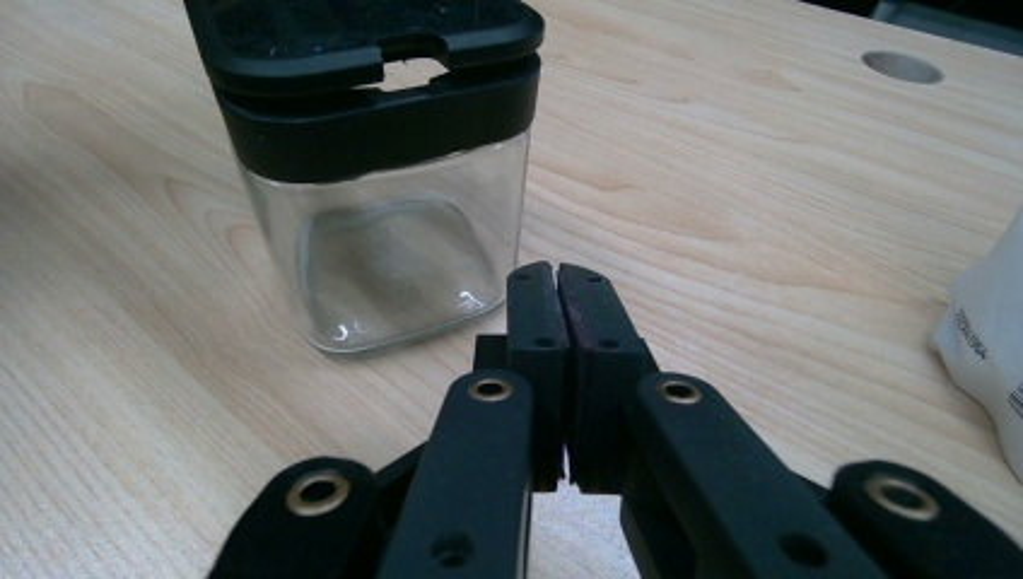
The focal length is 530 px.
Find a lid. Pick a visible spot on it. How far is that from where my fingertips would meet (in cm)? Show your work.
Where the fingertips would meet: pixel (552, 320), depth ≈ 11.2 cm
Lid: pixel (283, 47), depth ≈ 10.1 cm
Ahead = object depth − fingertip depth = 10.1 − 11.2 = -1.1 cm
Right of the fingertips ≈ -5.3 cm
Down from the fingertips ≈ -5.4 cm
Distance = √(ahead² + right² + down²) = √((-1.1)² + (-5.3)² + (-5.4)²) = 7.6 cm
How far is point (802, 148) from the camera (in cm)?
26.5
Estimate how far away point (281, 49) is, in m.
0.10
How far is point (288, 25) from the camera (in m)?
0.11
